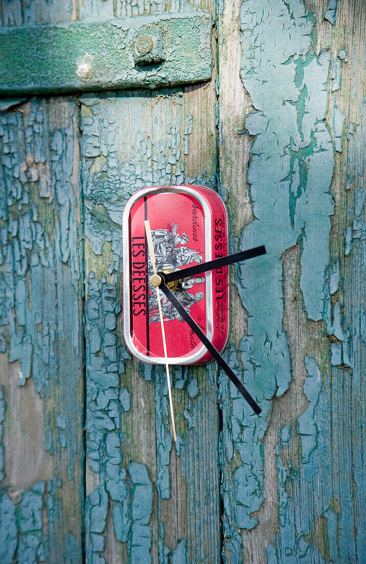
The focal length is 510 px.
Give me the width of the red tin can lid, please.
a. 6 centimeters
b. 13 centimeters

a.

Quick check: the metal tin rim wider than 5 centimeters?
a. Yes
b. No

a.

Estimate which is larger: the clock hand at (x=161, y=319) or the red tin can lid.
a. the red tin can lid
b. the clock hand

b.

